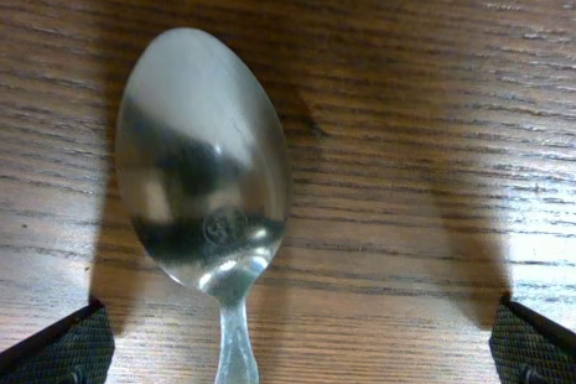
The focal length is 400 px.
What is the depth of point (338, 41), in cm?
6.5
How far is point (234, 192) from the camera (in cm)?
6.7
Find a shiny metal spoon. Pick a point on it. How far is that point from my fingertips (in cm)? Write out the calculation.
Where the fingertips would meet: pixel (300, 325), depth ≈ 9.5 cm
Shiny metal spoon: pixel (202, 167), depth ≈ 6.4 cm
Ahead = object depth - fingertip depth = 6.4 - 9.5 = -3.1 cm
Right of the fingertips ≈ -1.5 cm
Down from the fingertips ≈ -3.6 cm
Straight-line distance = √(ahead² + right² + down²) = √((-3.1)² + (-1.5)² + (-3.6)²) = 5.0 cm
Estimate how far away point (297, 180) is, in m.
0.077
